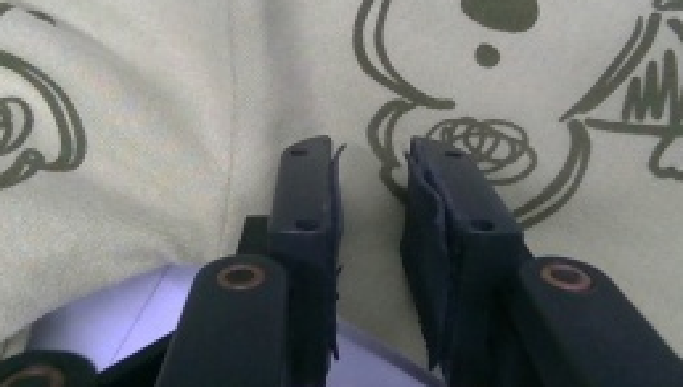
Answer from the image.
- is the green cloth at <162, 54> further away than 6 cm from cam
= Yes
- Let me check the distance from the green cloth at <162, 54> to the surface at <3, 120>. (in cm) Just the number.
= 3.1
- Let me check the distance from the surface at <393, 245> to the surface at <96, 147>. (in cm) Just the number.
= 5.2
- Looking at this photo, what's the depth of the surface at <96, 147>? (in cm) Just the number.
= 9.2
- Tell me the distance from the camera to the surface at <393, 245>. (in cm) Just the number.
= 10.0
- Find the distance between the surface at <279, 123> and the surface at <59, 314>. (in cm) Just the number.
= 4.9
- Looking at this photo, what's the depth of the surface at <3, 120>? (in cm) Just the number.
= 9.2
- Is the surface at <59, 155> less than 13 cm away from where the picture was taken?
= Yes
